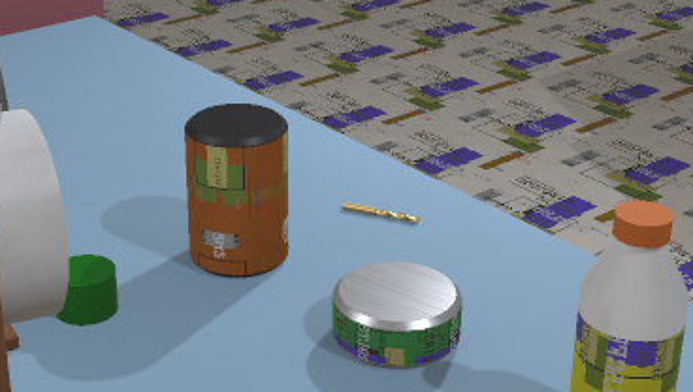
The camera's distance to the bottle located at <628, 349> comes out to 26.7 in.
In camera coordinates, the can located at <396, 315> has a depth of 31.5 in.
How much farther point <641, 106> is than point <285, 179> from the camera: 76.5 in.
